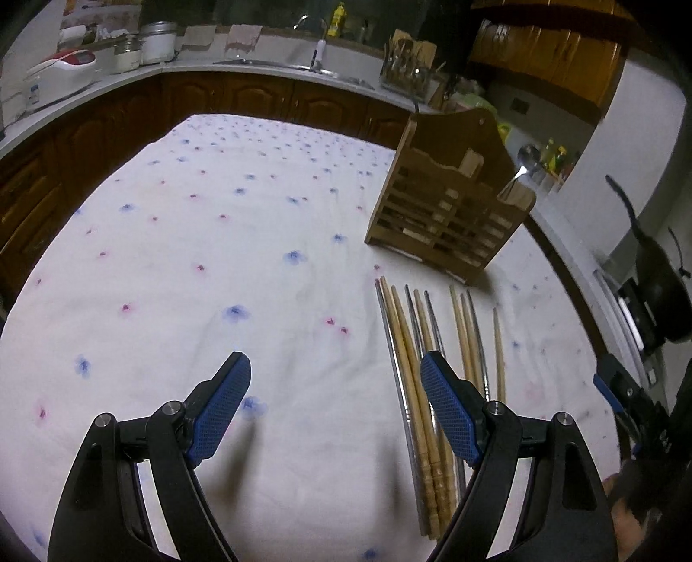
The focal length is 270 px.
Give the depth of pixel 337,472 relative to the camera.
approximately 0.136 metres
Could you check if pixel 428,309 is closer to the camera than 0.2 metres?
no
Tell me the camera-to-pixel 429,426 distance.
approximately 0.168 metres
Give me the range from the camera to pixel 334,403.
approximately 0.167 metres
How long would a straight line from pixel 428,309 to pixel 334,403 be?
approximately 0.132 metres
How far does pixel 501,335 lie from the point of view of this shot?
approximately 0.252 metres
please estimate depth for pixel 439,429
approximately 0.167 metres
